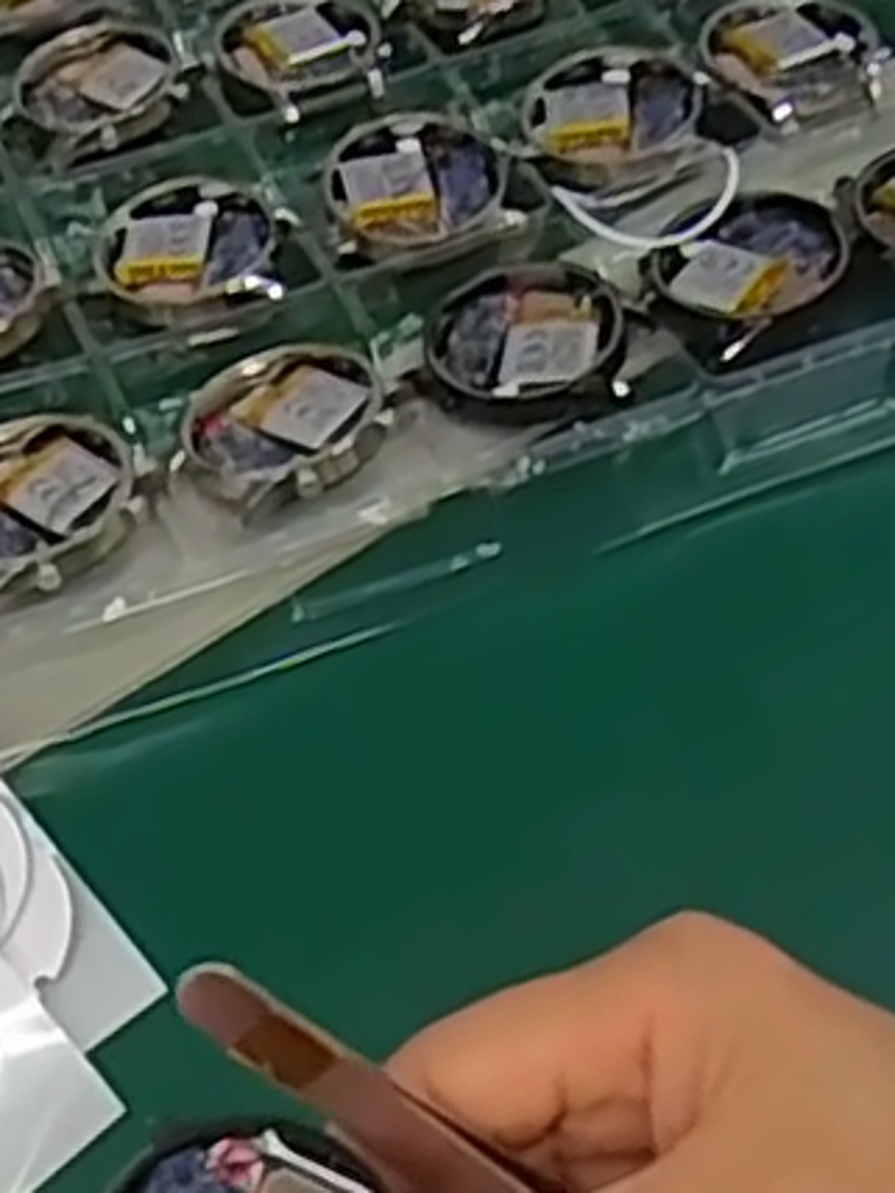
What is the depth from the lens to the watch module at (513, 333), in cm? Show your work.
Edge pixels: (423, 341), (627, 341)
True size parallel to the image plane: about 4.7 cm
Size in the image = 627 - 423 = 204 px
Focal length: about 1690 px
Depth = focal length * true size / size in the image = 1690 * 4.7 / 204 = 38.9 cm
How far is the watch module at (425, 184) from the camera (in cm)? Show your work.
Edge pixels: (320, 180), (507, 180)
True size parallel to the image plane: about 4.7 cm
Size in the image = 507 - 320 = 187 px
Depth = focal length * true size / size in the image = 1690 * 4.7 / 187 = 42.5 cm
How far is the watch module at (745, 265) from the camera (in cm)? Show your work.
Edge pixels: (676, 308), (829, 207)
True size parallel to the image plane: about 4.3 cm
Size in the image = sqrt((829 - 676)^2 + (308 - 207)^2) = 183 px
Depth = focal length * true size / size in the image = 1690 * 4.3 / 183 = 39.7 cm
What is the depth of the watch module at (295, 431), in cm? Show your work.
Edge pixels: (170, 469), (388, 391)
True size parallel to the image plane: about 5.1 cm
Size in the image = sqrt((388 - 170)^2 + (469 - 391)^2) = 232 px
Depth = focal length * true size / size in the image = 1690 * 5.1 / 232 = 37.2 cm
